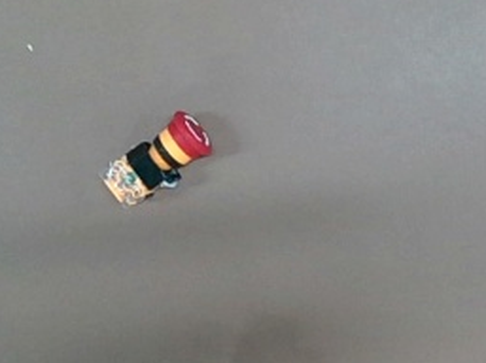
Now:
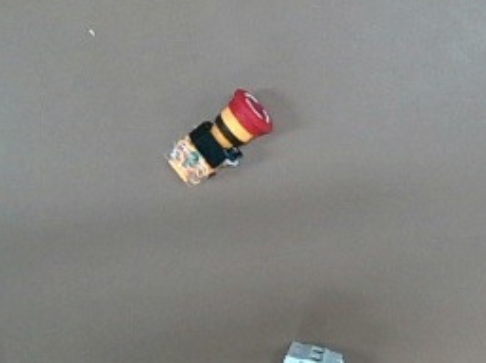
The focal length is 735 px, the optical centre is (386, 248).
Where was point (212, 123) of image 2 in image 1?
[150, 144]
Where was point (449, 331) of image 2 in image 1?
[384, 360]
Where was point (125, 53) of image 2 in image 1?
[64, 70]
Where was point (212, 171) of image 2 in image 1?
[149, 192]
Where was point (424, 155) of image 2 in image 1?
[364, 184]
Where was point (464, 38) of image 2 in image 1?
[406, 69]
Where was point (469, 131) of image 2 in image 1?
[410, 161]
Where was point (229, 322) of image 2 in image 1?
[162, 345]
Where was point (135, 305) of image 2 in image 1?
[65, 325]
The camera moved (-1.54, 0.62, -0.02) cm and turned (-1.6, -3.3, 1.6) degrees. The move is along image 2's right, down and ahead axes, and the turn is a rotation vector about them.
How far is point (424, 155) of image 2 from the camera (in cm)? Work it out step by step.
In image 1: (364, 184)
Lens distortion: small
With the camera's turn undone = (364, 184) rotated by (1.6, 3.3, -1.6) degrees = (404, 163)
Disparity in x = 404 - 424 = -20 px
Pixels from centre = 404 - 386 = 18 px
Depth = (focal length * move right - pixels from centre * move ahead) / disparity = (735 * (-1.54) - 18 * (-0.02)) / (-20) = (-1131.9 - (-0.36)) / (-20) = -1131.54 / (-20) = 56.6 cm
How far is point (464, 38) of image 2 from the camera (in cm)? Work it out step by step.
In image 1: (406, 69)
Lens distortion: small
With the camera's turn undone = (406, 69) rotated by (1.6, 3.3, -1.6) degrees = (443, 45)
Disparity in x = 443 - 464 = -21 px
Pixels from centre = 443 - 386 = 57 px
Depth = (focal length * move right - pixels from centre * move ahead) / disparity = (735 * (-1.54) - 57 * (-0.02)) / (-21) = (-1131.9 - (-1.14)) / (-21) = -1130.76 / (-21) = 53.8 cm
